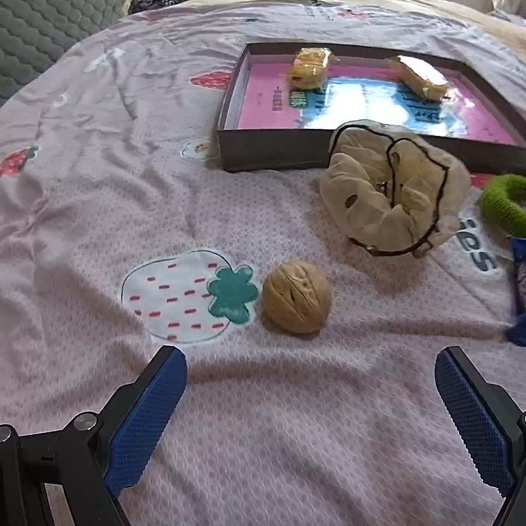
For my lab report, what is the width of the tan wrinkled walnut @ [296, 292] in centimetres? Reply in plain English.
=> Roughly 3.4 centimetres.
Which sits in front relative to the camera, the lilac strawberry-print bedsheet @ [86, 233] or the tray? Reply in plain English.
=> Should be the lilac strawberry-print bedsheet.
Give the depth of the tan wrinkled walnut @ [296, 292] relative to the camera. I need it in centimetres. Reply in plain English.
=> 15.4 centimetres or so.
